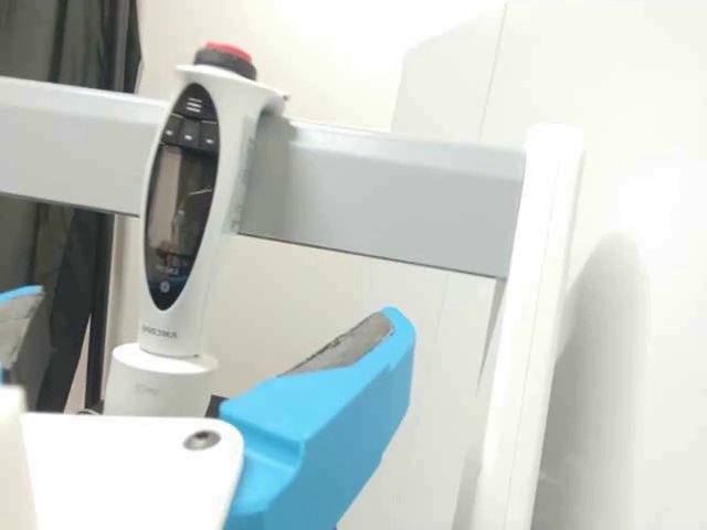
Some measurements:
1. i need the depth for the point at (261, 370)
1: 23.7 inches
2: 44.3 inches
2: 44.3 inches
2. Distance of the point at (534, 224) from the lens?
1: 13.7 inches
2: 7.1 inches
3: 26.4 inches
2: 7.1 inches
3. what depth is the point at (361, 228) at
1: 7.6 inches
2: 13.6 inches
1: 7.6 inches
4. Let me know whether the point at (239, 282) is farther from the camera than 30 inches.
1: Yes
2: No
1: Yes
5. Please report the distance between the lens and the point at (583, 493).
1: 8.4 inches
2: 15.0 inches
1: 8.4 inches
